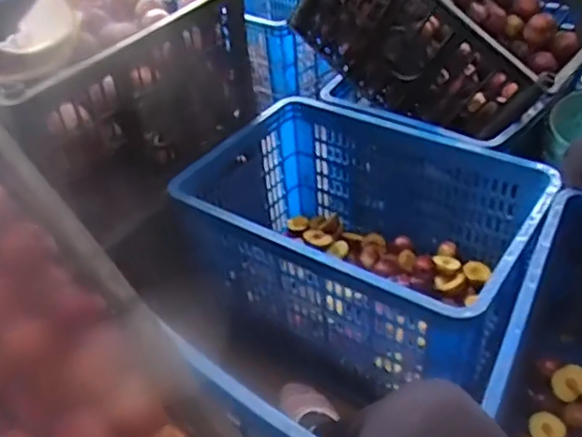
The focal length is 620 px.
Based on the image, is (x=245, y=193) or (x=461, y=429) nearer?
(x=461, y=429)

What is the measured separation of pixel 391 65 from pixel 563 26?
0.361 m

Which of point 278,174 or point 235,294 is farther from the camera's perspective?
point 278,174

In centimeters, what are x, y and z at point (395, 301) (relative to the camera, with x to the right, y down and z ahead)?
(14.0, 11.1, 82.7)

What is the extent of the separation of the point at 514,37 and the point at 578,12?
12.3 centimetres

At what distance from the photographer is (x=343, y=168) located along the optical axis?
1260mm

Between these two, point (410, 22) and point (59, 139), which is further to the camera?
point (410, 22)

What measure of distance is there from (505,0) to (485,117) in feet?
0.845

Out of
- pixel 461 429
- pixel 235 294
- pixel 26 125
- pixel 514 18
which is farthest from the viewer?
pixel 514 18

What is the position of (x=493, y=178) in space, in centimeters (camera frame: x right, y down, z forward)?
(34.5, -6.8, 104.8)

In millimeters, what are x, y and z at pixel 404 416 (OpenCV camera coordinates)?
(95, 167, 518)

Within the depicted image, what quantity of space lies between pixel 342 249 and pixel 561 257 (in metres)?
0.410

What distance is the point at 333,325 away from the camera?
37.67 inches

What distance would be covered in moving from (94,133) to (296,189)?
1.843 feet

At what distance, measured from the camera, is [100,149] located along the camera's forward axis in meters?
0.885

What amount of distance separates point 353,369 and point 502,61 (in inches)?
22.12

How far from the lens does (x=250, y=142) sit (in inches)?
46.64

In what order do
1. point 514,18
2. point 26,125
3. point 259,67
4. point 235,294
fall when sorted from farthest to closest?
point 259,67 → point 514,18 → point 235,294 → point 26,125

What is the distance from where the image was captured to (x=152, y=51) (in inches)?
35.70

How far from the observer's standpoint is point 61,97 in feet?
2.639

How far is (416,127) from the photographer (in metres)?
1.122

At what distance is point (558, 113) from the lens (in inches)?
56.38

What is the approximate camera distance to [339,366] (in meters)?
1.015
